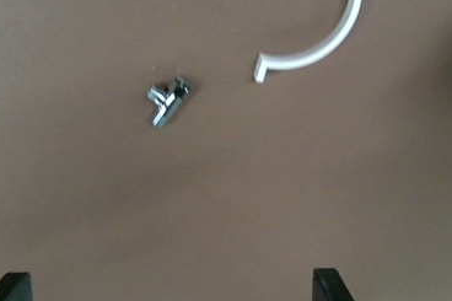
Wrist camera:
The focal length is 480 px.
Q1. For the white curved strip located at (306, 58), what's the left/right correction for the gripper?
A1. 117 millimetres right or so.

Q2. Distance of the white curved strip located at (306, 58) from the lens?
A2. Looks like 507 millimetres.

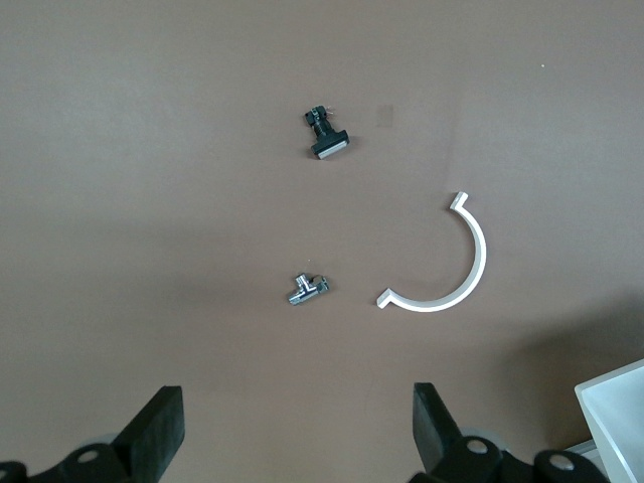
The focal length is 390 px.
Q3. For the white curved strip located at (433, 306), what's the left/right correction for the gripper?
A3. 162 millimetres right or so.

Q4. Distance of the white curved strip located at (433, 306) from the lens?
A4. Looks like 551 millimetres.

